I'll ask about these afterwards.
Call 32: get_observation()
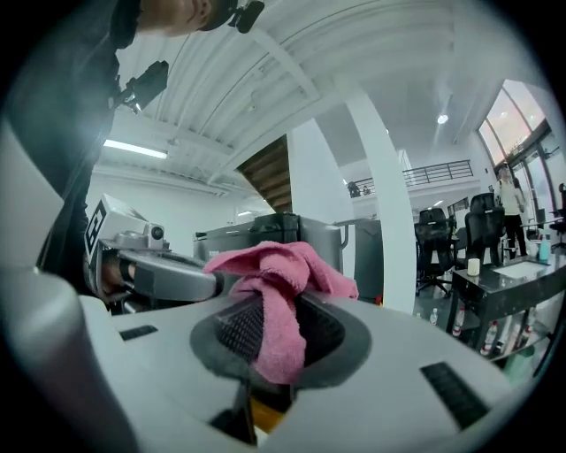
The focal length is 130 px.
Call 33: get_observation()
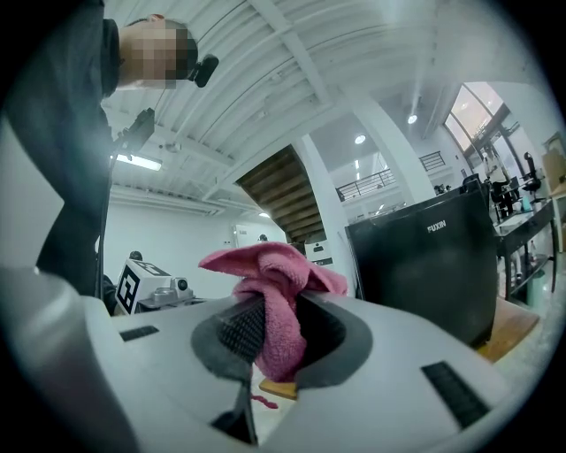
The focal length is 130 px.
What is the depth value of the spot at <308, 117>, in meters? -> 1.42 m.
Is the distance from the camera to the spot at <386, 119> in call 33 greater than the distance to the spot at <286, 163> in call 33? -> No.
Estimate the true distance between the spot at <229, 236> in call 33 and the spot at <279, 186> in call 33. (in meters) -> 2.09 m.
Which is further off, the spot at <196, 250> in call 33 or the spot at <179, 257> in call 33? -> The spot at <196, 250> in call 33.
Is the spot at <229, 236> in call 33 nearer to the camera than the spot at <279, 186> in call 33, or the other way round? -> The spot at <279, 186> in call 33.
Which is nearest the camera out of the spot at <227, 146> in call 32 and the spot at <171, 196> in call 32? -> The spot at <227, 146> in call 32.
